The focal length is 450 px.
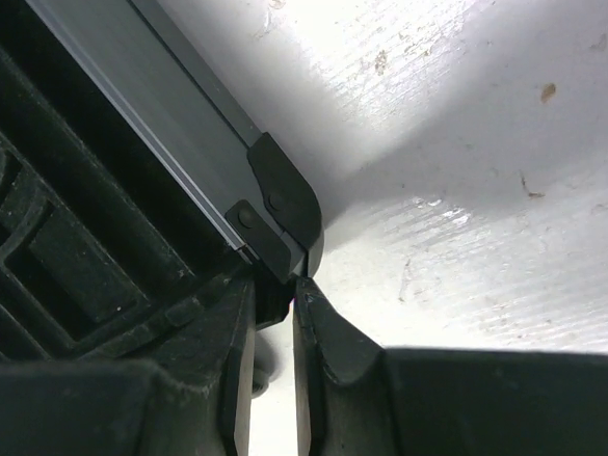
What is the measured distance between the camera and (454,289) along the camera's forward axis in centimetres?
16.6

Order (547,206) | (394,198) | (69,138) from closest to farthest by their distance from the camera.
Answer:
(547,206)
(394,198)
(69,138)

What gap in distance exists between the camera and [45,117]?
183 mm

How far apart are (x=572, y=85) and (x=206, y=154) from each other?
111mm

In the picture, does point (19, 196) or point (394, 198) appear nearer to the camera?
point (394, 198)

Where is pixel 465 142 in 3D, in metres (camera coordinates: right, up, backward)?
(0.048, 0.025, -0.136)

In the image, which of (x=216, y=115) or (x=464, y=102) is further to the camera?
(x=216, y=115)

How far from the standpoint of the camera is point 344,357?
0.262ft

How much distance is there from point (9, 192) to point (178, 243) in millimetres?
120

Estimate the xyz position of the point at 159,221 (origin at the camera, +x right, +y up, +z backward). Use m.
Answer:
(-0.061, 0.003, -0.187)

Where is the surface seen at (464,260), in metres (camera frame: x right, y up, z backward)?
(0.055, -0.011, -0.158)

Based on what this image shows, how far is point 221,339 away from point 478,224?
9.7 centimetres

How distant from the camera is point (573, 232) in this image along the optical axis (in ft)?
0.45

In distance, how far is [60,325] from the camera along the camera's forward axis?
267mm

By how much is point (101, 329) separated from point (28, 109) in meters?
0.13

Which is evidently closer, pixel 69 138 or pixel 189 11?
pixel 189 11

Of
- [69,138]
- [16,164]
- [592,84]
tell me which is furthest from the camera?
[16,164]

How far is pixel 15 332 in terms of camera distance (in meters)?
0.30

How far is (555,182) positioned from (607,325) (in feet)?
0.18

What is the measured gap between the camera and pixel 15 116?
0.19m

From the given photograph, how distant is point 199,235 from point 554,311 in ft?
0.44

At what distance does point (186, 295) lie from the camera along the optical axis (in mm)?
190

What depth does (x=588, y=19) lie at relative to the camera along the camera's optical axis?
0.357 ft
